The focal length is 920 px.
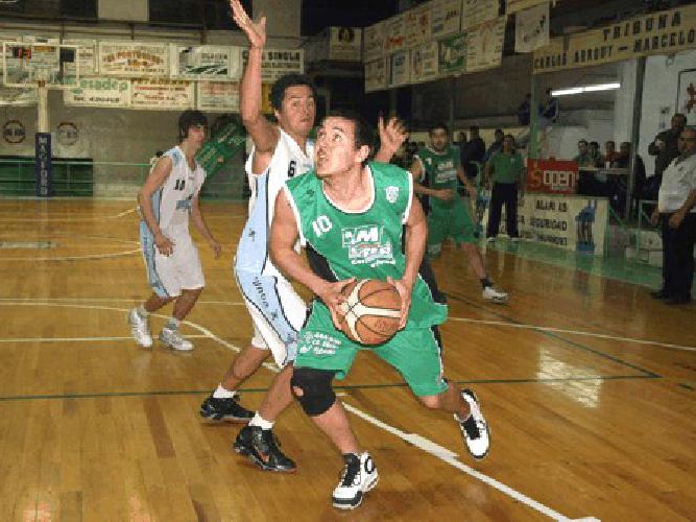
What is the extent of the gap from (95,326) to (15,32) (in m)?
22.4

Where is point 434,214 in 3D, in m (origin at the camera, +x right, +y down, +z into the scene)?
(0.93, -0.50, 9.93)

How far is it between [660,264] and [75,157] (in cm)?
2102

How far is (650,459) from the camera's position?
444 centimetres

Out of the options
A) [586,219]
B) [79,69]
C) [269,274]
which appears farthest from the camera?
[79,69]

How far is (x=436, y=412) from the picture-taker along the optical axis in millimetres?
5152

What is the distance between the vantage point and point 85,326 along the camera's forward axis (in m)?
7.56

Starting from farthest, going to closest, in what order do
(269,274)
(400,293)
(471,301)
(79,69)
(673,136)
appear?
(79,69)
(673,136)
(471,301)
(269,274)
(400,293)

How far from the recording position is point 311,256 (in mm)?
3714

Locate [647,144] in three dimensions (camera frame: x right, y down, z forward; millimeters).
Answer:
(6000, -2333, 18610)

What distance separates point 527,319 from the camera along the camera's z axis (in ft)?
27.7

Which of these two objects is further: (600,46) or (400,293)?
(600,46)

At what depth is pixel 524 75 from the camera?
22609 millimetres

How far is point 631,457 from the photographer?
4.47 m

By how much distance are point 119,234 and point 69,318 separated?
27.6 ft

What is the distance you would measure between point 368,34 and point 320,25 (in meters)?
6.46

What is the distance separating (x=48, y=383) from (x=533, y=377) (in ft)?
10.3

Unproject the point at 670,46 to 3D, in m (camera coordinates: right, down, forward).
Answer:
(4.12, -2.74, 11.87)

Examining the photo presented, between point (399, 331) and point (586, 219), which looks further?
point (586, 219)

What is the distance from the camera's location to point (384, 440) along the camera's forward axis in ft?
15.2

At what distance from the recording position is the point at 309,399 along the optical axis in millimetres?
3557

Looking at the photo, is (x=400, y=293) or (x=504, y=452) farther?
(x=504, y=452)

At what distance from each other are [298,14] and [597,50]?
17564 mm
